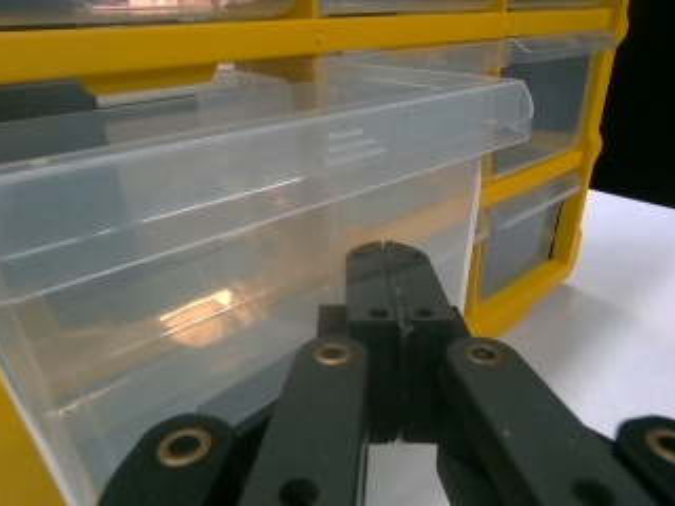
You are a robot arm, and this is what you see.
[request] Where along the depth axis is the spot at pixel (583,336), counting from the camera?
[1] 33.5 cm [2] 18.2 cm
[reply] 1
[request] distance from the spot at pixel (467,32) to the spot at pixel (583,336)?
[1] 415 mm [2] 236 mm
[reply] 2
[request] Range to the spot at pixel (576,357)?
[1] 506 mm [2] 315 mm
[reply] 2
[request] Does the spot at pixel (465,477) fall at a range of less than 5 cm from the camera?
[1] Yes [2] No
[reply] 2
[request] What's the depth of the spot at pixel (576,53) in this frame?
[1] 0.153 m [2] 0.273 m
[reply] 2
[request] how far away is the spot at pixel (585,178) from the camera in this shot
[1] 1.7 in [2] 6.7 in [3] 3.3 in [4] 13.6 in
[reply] 4
